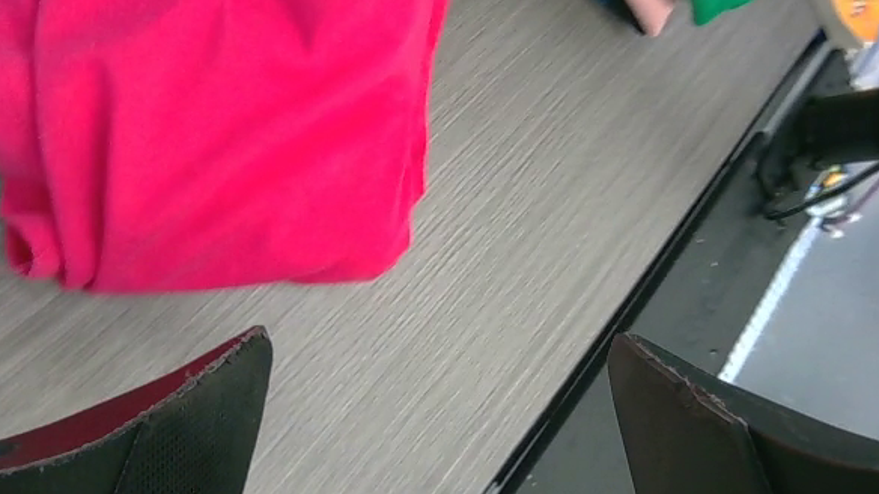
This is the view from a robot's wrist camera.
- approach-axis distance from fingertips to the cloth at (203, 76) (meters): 0.109
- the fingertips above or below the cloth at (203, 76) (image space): below
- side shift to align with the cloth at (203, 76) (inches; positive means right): -3.5
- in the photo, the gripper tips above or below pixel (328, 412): above
